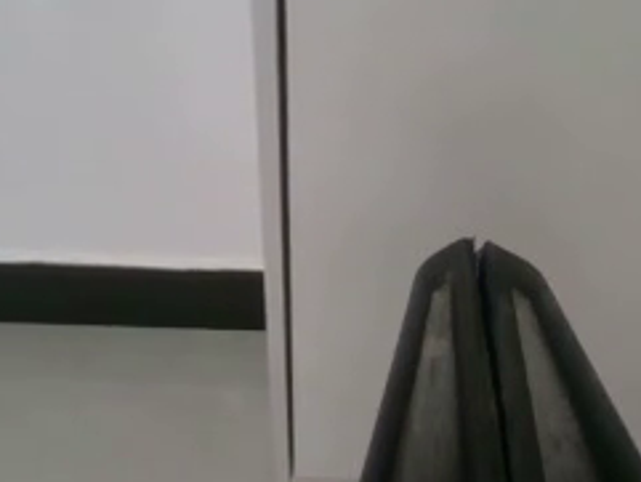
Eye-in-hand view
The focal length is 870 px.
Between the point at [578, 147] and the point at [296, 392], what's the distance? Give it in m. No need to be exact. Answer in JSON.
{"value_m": 0.16}

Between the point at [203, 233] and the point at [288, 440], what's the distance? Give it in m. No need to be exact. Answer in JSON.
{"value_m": 0.23}

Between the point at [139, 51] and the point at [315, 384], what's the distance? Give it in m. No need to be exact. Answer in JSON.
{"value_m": 0.24}

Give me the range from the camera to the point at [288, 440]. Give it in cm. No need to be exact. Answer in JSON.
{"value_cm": 38}

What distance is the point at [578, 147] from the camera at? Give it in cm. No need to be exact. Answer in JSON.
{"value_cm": 28}

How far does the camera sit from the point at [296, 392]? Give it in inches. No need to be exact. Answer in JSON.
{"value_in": 14}

